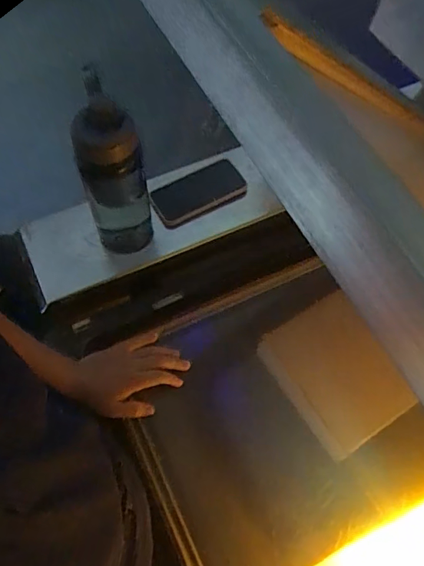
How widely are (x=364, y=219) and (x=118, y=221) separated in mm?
593

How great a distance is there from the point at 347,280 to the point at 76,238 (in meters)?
0.627

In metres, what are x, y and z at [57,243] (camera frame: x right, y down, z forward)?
(-0.249, -0.064, 0.747)

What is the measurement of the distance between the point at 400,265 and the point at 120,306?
23.96 inches

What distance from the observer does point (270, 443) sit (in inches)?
36.99

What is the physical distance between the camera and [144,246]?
0.740 m

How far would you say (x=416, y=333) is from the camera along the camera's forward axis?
0.537 feet

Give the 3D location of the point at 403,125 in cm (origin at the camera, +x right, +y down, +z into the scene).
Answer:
(22.9, -18.8, 55.9)

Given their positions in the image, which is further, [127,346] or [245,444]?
[245,444]

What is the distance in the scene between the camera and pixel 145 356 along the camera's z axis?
0.670m

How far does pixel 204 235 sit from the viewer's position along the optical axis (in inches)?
29.93

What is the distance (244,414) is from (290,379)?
5.01 inches

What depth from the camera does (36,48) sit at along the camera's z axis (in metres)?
0.622

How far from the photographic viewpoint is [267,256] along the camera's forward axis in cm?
76.0

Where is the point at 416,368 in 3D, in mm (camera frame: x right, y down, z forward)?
(73, 30, 165)

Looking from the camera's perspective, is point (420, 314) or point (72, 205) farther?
point (72, 205)

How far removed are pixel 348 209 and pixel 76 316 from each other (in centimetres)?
61.0

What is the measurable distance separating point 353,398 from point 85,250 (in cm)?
55.7

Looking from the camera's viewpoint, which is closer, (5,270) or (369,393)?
(5,270)

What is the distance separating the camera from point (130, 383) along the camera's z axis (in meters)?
0.642

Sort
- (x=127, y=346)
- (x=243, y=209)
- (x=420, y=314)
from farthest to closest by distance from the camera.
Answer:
1. (x=243, y=209)
2. (x=127, y=346)
3. (x=420, y=314)

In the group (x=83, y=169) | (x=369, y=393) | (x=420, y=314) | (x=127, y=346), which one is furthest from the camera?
(x=369, y=393)

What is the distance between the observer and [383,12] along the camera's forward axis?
75.0cm
